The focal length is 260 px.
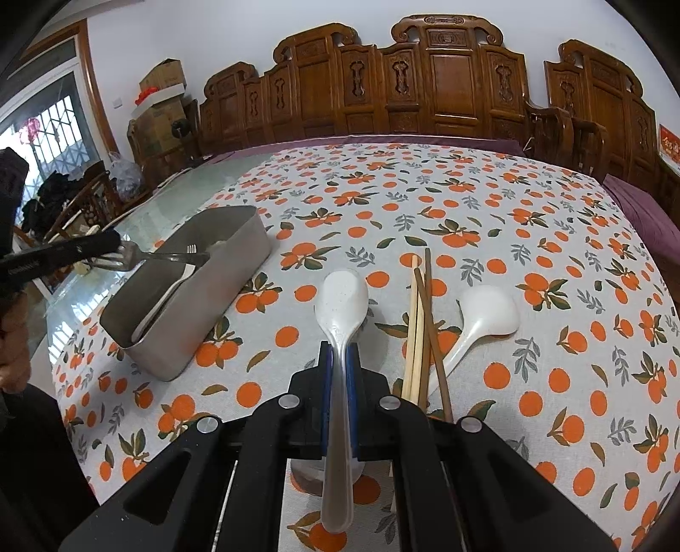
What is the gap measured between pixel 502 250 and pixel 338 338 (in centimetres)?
21.2

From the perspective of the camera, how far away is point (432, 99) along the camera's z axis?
90.1 cm

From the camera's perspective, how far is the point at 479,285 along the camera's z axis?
0.688 ft

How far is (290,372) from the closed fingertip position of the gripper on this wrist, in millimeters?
72

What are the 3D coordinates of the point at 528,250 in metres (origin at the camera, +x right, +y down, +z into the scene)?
(0.206, -0.039, 0.227)

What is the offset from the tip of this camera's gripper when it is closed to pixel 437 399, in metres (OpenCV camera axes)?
(0.063, 0.037, 0.020)

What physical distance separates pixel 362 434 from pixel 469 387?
115mm

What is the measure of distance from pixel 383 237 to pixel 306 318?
0.416 feet

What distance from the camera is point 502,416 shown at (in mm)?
128

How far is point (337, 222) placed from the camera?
0.320 meters

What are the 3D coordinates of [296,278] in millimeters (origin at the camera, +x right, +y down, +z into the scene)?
(-42, -8, 259)

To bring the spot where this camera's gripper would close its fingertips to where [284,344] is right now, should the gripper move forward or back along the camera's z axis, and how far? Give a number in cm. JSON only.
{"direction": "forward", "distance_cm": 7.5}

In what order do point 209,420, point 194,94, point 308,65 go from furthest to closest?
point 194,94, point 308,65, point 209,420

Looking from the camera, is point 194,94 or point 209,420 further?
point 194,94

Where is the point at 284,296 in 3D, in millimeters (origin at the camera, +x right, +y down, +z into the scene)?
(-50, 9, 244)

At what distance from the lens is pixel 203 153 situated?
1705 millimetres

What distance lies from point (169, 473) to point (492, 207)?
386 mm

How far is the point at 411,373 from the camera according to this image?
161 mm

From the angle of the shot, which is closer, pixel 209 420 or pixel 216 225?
pixel 209 420

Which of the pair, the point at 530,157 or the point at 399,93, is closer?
the point at 530,157

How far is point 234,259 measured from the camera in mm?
245

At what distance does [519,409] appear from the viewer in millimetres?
127

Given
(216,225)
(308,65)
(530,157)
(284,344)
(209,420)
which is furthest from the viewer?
(308,65)

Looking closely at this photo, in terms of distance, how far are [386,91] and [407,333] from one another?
124.9 cm

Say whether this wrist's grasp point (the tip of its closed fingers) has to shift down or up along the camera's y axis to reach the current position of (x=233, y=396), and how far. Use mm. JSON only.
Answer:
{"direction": "down", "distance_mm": 47}

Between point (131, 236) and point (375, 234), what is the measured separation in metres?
0.630

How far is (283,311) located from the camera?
0.752 feet
